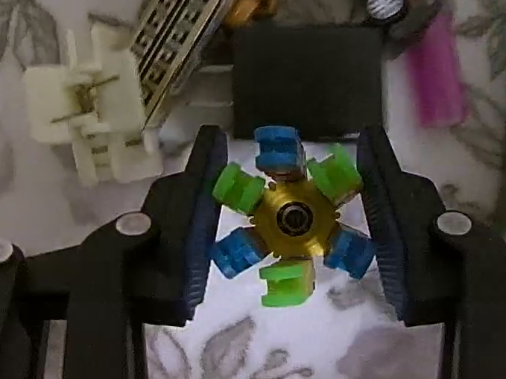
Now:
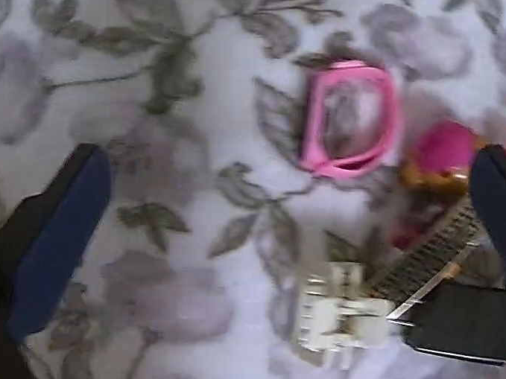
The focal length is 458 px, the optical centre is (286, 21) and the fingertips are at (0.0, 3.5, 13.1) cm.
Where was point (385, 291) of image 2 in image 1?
[142, 50]
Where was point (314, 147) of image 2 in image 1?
out of view
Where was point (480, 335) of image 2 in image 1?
[337, 95]
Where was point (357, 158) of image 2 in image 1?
out of view
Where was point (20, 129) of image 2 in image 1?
out of view
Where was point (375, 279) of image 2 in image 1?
[132, 41]
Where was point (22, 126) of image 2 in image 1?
out of view
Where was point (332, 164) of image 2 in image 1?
out of view
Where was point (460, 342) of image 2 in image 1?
[312, 115]
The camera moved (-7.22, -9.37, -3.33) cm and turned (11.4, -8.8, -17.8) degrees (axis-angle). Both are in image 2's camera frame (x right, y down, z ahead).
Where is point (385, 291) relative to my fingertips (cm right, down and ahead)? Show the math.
Match in image 1: (142, 50)
Lens distortion: too large to triangulate
Depth ~ 17.5 cm
Right of the camera ~ 4.4 cm
Down from the camera ~ 12.0 cm
Offset = (right, down, depth) - fingertips = (4.4, 12.0, 17.5) - (0.0, 3.5, 13.1) = (4.4, 8.5, 4.4) cm
Between the fingers? no
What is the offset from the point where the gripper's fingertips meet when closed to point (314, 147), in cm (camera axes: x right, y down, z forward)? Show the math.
Match in image 1: out of view, so can't triangulate
Depth ~ 21.4 cm
Right of the camera ~ 1.3 cm
Down from the camera ~ 6.1 cm
Offset = (right, down, depth) - fingertips = (1.3, 6.1, 21.4) - (0.0, 3.5, 13.1) = (1.3, 2.6, 8.3) cm
Between the fingers? no
